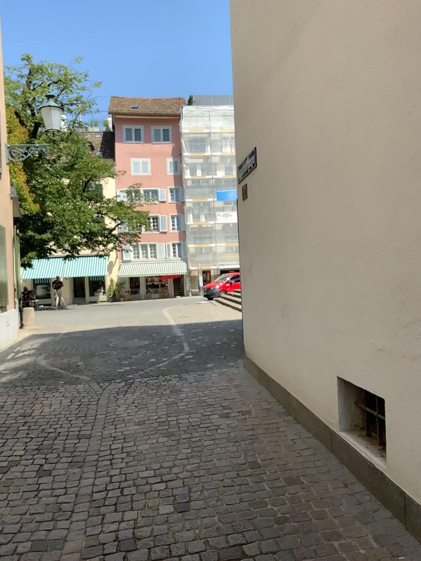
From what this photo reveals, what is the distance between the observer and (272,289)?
4.72 meters

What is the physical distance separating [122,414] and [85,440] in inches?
25.0

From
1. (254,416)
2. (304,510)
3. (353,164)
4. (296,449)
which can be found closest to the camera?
(304,510)

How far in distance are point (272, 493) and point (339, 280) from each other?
1378mm

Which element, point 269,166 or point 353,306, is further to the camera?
point 269,166

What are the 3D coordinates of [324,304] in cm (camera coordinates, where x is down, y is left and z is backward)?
(18, -81, -336)

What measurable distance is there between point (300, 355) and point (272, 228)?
1328mm

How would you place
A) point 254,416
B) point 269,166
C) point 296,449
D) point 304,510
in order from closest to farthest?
point 304,510 → point 296,449 → point 254,416 → point 269,166

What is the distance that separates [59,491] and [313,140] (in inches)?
115

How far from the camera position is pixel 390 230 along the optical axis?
2.42m

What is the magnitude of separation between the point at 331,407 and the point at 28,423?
8.91 ft

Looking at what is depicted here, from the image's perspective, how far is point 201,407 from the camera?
4465 mm

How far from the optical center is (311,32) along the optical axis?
334cm

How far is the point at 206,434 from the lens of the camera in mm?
3801

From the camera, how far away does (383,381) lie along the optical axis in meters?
2.53

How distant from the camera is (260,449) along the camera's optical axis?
11.2 feet

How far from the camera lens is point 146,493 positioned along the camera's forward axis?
2902mm

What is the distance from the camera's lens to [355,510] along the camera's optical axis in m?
2.54

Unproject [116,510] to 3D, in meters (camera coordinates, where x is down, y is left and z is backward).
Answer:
(1.34, 0.55, -2.73)

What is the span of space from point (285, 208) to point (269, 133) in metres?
0.86

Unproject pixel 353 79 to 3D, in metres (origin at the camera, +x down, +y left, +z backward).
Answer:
(-1.16, -0.82, -2.72)

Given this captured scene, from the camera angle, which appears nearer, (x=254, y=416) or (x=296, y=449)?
(x=296, y=449)

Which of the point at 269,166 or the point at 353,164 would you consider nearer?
the point at 353,164
